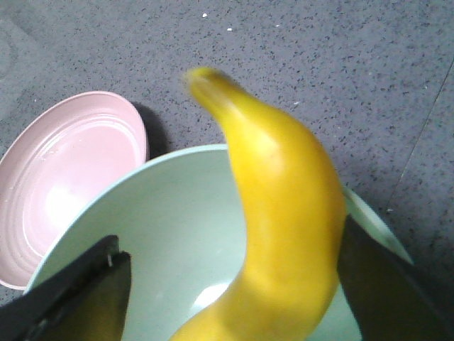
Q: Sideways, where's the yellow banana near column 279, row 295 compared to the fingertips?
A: right: 1.7 cm
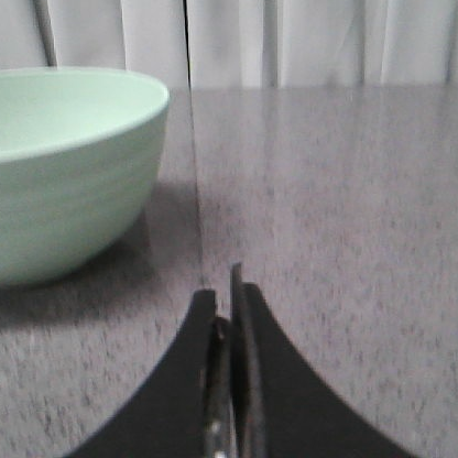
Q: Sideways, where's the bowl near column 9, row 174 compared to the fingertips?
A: left: 9.4 cm
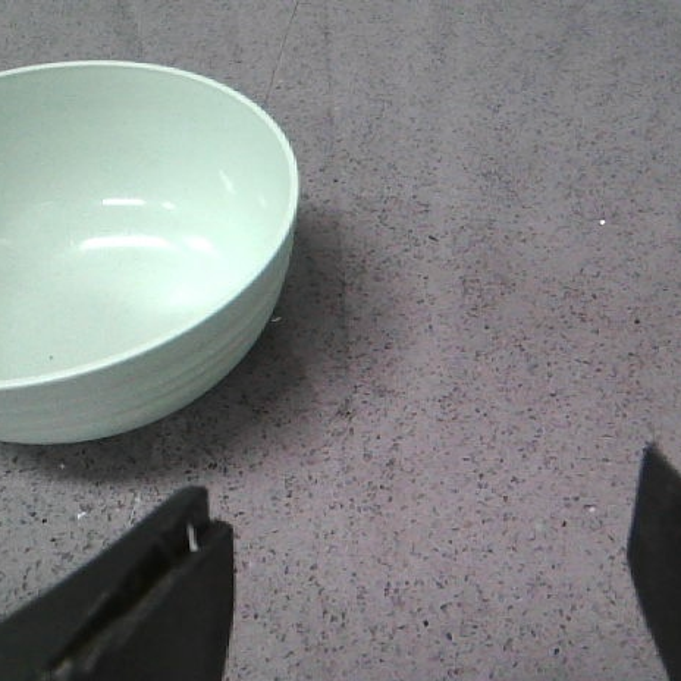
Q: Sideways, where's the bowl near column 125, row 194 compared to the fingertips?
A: left: 15.5 cm
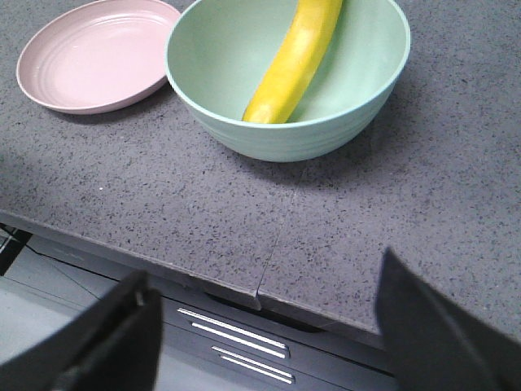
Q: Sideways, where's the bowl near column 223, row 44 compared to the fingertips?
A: left: 3.9 cm
